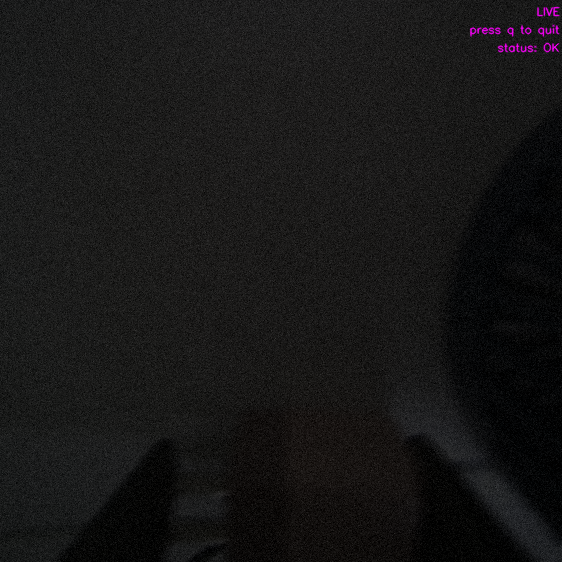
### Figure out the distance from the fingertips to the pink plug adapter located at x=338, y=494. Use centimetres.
2.5 cm.

